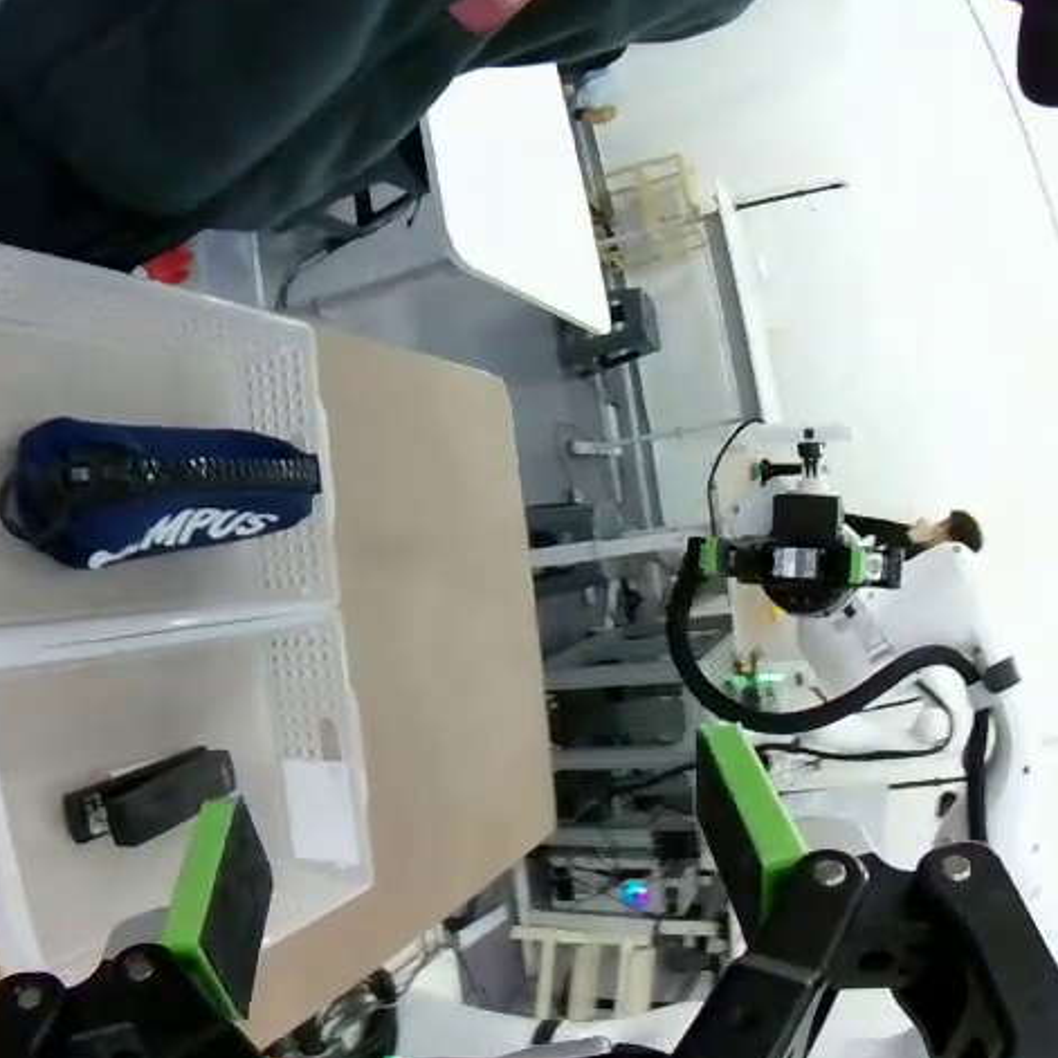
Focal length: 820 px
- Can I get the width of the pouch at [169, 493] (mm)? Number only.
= 82
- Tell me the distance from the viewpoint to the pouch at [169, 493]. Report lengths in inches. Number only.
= 16.9
